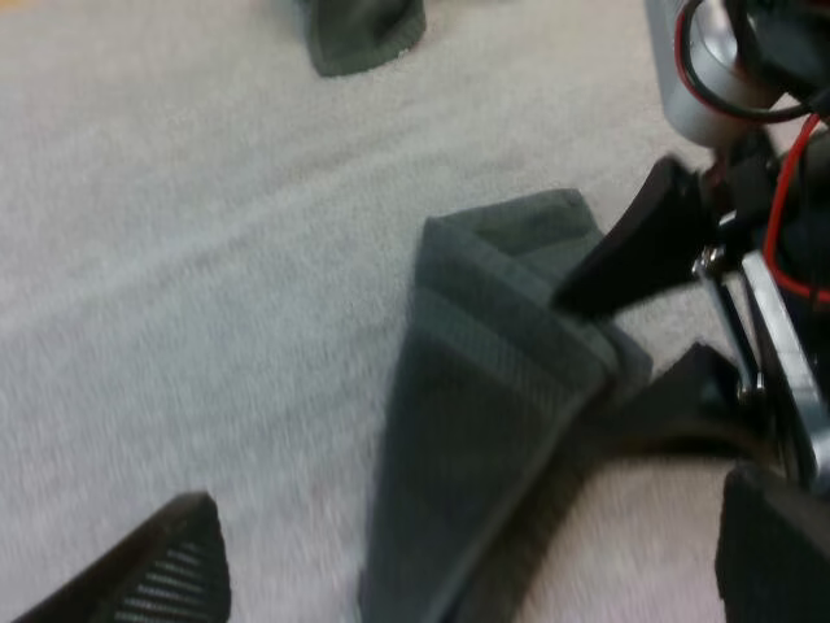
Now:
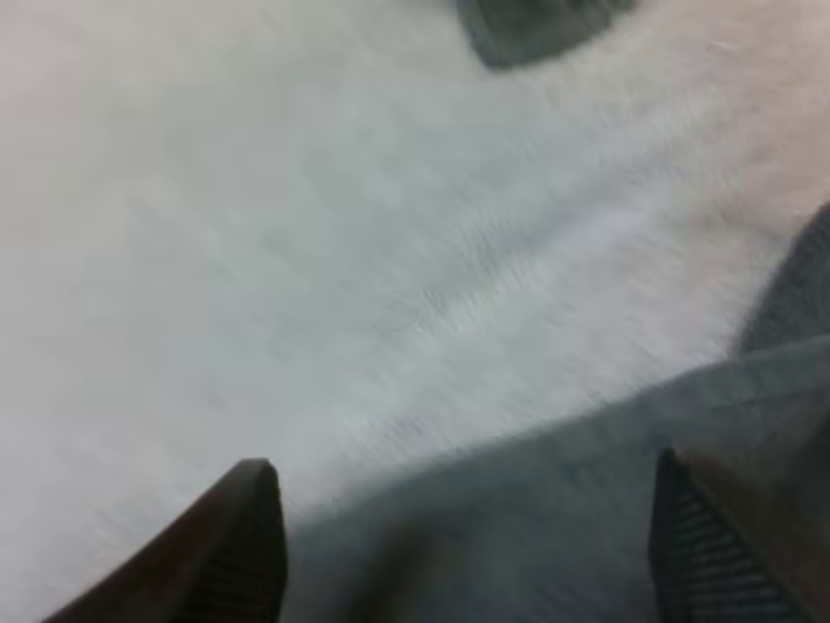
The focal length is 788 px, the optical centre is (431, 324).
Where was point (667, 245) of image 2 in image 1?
[410, 173]
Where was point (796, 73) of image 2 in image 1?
[501, 90]
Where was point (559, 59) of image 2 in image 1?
[365, 72]
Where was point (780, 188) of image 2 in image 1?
[478, 149]
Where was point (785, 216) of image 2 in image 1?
[477, 163]
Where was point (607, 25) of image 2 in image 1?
[395, 56]
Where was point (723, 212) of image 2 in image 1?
[444, 158]
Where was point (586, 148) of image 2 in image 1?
[373, 121]
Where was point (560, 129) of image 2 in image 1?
[360, 109]
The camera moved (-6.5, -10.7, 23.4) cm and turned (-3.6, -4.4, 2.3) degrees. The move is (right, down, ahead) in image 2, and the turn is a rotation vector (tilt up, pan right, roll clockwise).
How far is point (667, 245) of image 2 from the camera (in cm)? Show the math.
Match in image 1: (410, 173)
Lens distortion: small
With the camera's turn undone = (410, 173) rotated by (3.6, 4.4, -2.3) degrees = (464, 121)
Parallax in x = 464 - 667 = -203 px
Pixels from centre = 464 - 431 = 33 px
Depth = (focal length * move right - pixels from centre * move ahead) / parallax = (788 * (-6.5) - 33 * 23.4) / (-203) = (-5122 - 772.2) / (-203) = -5894.2 / (-203) = 29.0 cm
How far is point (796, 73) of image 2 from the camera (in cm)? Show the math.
Match in image 1: (501, 90)
Lens distortion: small
With the camera's turn undone = (501, 90) rotated by (3.6, 4.4, -2.3) degrees = (554, 29)
Parallax in x = 554 - 796 = -242 px
Pixels from centre = 554 - 431 = 123 px
Depth = (focal length * move right - pixels from centre * move ahead) / parallax = (788 * (-6.5) - 123 * 23.4) / (-242) = (-5122 - 2878.2) / (-242) = -8000.2 / (-242) = 33.1 cm
